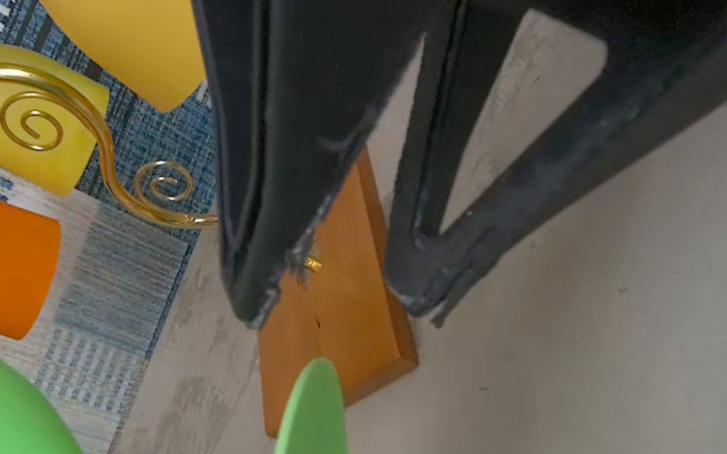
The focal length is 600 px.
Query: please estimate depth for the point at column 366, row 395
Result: 37.6 cm
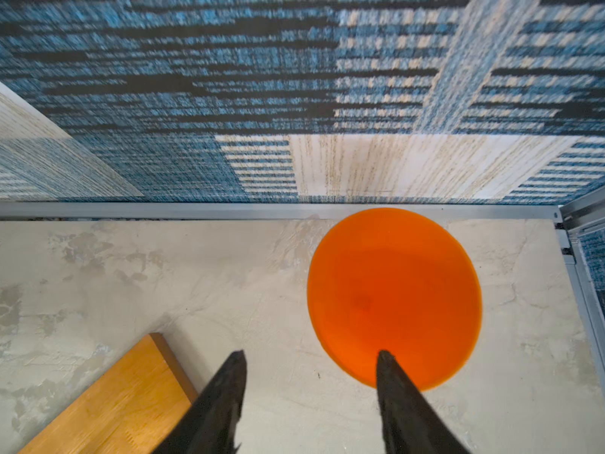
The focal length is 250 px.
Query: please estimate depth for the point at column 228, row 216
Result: 32.9 cm
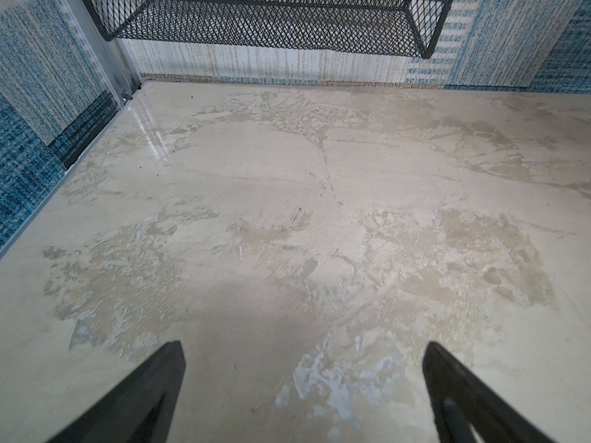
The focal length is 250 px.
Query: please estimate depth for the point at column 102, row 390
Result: 14.9 cm
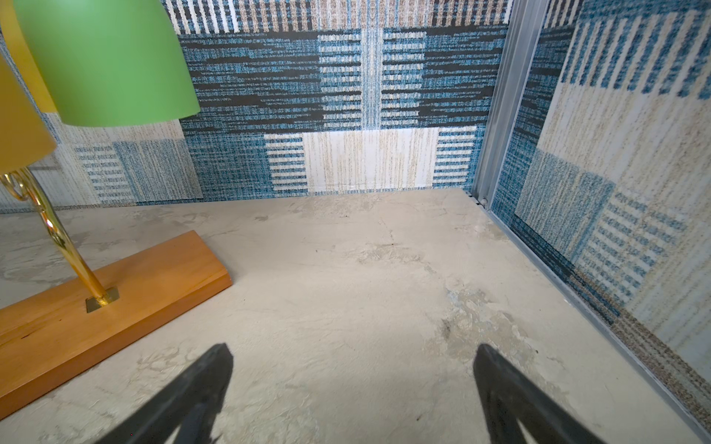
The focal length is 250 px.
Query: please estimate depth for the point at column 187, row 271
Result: 28.6 cm
